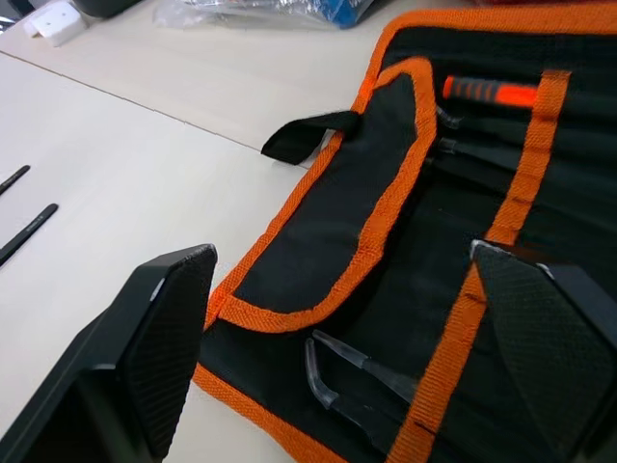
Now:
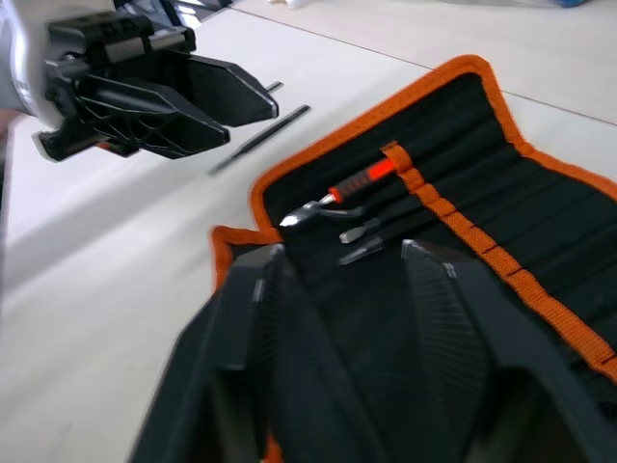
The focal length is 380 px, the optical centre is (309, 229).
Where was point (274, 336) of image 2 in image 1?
on the gripper
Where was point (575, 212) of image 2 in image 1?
[349, 374]
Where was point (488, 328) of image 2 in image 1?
on the gripper
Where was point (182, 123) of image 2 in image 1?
out of view
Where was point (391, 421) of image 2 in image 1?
out of view
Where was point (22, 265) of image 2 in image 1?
out of view
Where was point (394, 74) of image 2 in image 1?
[160, 138]
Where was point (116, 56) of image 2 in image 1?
out of view
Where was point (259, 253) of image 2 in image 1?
on the gripper
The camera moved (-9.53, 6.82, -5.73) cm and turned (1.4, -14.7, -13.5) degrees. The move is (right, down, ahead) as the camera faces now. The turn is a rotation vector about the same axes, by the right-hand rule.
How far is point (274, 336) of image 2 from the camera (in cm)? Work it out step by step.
Same point in image 1: it moves with the camera, so can't triangulate
Estimated depth ≈ 7.5 cm
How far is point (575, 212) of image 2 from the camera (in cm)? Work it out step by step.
Same point in image 1: (349, 374)
Lens distortion: small
Corrected for the turn = (349, 374) rotated by (-1.4, 14.7, 13.5) degrees = (413, 410)
Parallax in y = 410 - 212 = 198 px
Pixels from centre = 410 - 229 = 181 px
Depth = (focal length * move down - pixels from centre * move ahead) / parallax = (380 * 6.82 - 181 * (-5.73)) / 198 = (2591.6 - (-1037.13)) / 198 = 3628.73 / 198 = 18.3 cm
